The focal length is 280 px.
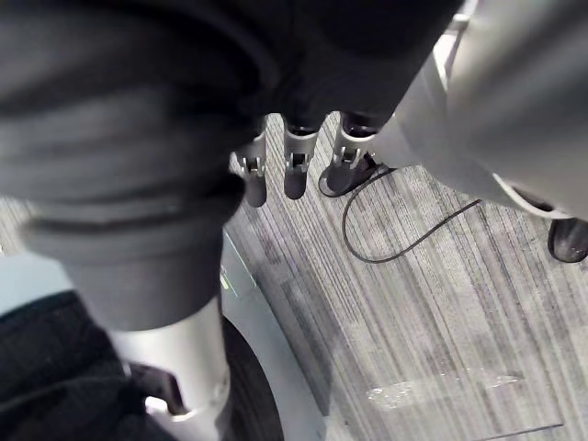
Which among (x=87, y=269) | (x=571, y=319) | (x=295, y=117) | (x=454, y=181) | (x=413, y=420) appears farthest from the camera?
(x=413, y=420)

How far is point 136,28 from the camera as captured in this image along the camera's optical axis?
3.6cm

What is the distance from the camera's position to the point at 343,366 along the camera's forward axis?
0.63m

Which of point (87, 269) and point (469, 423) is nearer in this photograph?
point (87, 269)

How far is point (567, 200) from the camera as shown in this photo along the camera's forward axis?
4.55 inches

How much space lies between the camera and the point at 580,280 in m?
0.49

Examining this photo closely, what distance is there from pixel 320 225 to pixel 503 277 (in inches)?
14.18

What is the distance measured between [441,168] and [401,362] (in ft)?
1.72

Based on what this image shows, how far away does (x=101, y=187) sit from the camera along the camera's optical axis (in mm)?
43

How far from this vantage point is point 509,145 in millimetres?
124

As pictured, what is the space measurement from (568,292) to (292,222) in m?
0.53

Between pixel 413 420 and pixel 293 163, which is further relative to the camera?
pixel 413 420

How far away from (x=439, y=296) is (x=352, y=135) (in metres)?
0.54

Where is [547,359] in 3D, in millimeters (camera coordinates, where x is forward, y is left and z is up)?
(524, -505, -248)

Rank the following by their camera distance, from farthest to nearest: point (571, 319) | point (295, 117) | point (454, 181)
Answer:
point (571, 319) > point (454, 181) > point (295, 117)

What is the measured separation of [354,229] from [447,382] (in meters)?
0.38

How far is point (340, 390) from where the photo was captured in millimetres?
645

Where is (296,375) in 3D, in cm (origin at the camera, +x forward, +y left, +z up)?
(60.6, -2.4, -31.5)

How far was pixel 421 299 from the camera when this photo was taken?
1.857 ft

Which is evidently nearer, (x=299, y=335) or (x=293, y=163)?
(x=293, y=163)

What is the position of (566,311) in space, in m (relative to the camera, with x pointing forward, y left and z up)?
(0.504, -0.522, -0.150)

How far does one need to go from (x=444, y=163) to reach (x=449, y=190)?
0.37 m

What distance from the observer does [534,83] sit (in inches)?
3.96
